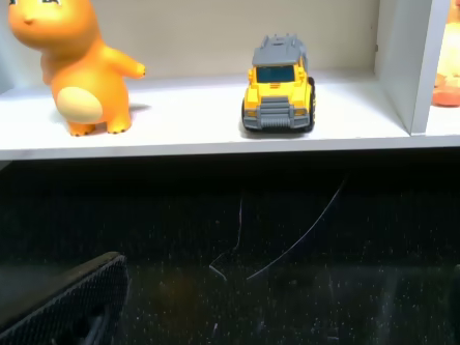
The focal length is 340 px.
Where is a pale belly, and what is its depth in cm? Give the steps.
Location: (78, 104)
Edges: (56, 105), (101, 105)
Size in pixels = 101 − 56 = 45 px
Actual size ≈ 4.1 cm
Depth = focal length × actual size ÷ size in pixels = 340 × 4.1 ÷ 45 = 31.0 cm
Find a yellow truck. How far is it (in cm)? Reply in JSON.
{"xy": [281, 99], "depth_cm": 26.9}
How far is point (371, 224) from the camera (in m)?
0.332
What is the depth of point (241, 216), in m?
0.358
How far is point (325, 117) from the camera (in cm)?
31.9
